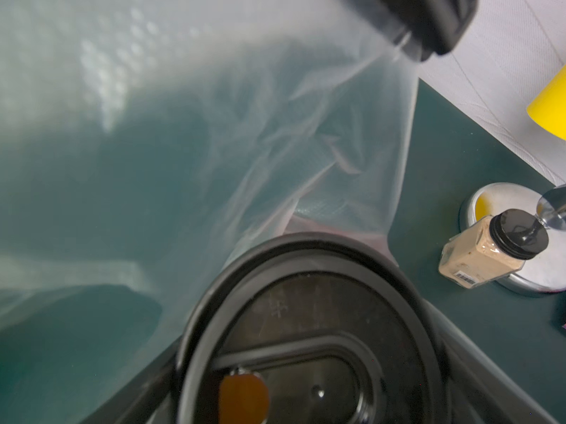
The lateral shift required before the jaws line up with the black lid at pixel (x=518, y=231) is 189 mm to the right.
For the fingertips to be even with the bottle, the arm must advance 132 mm.
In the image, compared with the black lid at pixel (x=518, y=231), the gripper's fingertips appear lower.
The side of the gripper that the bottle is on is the right.
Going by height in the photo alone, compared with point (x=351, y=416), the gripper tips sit higher.
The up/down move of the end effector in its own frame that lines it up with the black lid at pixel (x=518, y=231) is 27 mm down.
